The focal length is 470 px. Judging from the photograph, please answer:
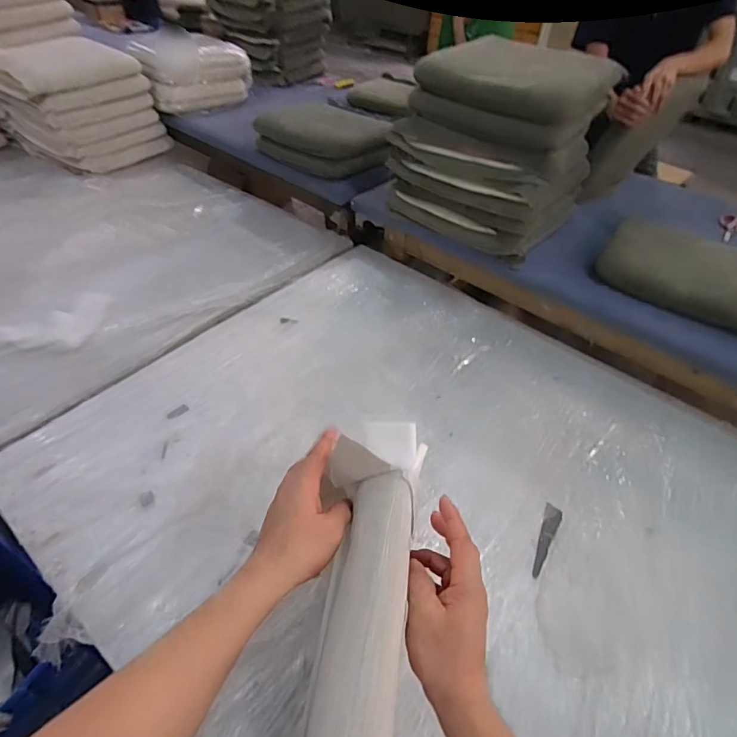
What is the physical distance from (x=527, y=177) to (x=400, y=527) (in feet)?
3.370

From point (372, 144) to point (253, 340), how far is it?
74.6cm

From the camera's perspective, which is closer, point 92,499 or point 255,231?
point 92,499

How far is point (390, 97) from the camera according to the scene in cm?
225.0

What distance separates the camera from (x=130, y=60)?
6.016 feet

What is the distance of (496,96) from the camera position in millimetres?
1119

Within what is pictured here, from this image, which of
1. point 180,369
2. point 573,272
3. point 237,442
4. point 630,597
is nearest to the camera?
point 630,597

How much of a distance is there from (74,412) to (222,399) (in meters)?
0.329

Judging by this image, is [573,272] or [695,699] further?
[573,272]

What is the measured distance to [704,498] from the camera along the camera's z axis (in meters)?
0.974

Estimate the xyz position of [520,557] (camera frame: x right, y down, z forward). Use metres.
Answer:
(0.278, 0.346, 0.862)

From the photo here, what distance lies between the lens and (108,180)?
1.831 m

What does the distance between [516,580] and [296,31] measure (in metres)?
2.485

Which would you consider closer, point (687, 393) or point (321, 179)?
point (687, 393)

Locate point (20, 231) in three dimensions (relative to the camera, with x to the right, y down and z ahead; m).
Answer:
(-1.137, -0.449, 1.536)

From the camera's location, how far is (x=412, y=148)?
127.9 cm

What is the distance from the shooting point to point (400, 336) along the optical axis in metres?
1.250

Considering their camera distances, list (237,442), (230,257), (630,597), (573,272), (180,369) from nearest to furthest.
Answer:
(630,597), (237,442), (180,369), (573,272), (230,257)

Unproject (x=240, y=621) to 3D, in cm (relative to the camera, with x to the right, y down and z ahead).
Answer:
(-10.3, 20.3, 37.8)

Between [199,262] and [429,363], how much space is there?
80.4 cm

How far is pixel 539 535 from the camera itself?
89.6cm

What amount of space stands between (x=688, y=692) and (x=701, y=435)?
0.585m

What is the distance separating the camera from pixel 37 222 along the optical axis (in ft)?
5.183
